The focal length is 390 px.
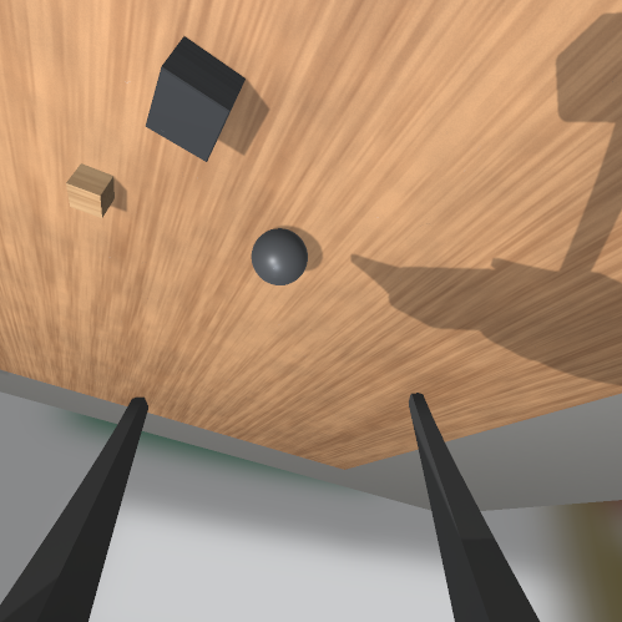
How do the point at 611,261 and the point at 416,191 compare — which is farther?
the point at 611,261

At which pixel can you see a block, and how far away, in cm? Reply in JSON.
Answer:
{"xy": [193, 99], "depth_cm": 19.3}

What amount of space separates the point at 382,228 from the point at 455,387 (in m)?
0.268

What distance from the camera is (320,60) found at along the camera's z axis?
8.09 inches

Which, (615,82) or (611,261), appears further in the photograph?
(611,261)

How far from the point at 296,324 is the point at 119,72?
25.6 centimetres

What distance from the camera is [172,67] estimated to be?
18.8 centimetres

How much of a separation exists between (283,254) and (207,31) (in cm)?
13.1

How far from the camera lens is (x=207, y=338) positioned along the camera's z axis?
0.459 meters

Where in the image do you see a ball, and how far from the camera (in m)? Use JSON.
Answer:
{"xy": [279, 257], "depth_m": 0.276}

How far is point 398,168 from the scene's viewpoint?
0.250 meters

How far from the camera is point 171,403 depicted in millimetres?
662

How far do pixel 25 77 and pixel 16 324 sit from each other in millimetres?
376

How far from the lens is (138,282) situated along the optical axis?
0.385m

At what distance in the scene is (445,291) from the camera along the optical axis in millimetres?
336

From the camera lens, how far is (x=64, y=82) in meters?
0.232

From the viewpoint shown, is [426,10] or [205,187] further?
[205,187]

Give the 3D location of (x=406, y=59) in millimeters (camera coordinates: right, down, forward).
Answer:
(48, -125, 200)

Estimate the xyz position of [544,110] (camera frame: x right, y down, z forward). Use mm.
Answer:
(122, -105, 212)
